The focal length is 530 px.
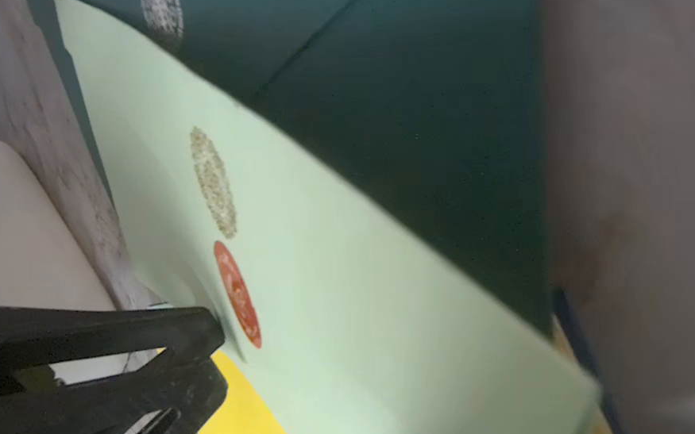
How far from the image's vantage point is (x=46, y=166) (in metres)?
0.310

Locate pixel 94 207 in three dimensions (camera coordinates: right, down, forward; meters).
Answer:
(-0.112, -0.003, 0.279)

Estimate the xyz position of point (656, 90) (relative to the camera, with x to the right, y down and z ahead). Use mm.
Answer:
(41, -16, 65)

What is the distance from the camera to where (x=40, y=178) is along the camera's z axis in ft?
1.080

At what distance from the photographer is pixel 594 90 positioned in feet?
0.236

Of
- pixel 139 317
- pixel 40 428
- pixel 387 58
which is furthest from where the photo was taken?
pixel 139 317

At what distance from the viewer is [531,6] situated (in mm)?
73

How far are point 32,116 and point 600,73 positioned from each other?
28.4 cm

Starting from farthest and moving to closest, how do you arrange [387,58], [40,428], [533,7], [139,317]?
[139,317] > [40,428] > [387,58] > [533,7]

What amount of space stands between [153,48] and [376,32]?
8.5 centimetres

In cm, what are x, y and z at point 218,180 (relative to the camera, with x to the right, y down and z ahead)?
(-3.0, -0.8, 14.5)

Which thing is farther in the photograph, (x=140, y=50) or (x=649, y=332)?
(x=140, y=50)

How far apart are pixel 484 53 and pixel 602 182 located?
2.6 cm

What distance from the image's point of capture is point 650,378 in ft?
0.265

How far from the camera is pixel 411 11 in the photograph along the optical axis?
88 mm

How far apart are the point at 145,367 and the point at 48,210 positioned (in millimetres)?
172

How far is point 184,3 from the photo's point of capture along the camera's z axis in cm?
14.5

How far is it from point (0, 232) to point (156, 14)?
18.8 centimetres

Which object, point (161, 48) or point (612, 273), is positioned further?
point (161, 48)

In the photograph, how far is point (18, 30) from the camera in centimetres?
25.7

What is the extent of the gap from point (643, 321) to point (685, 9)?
0.146 ft

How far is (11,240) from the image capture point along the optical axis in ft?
0.980
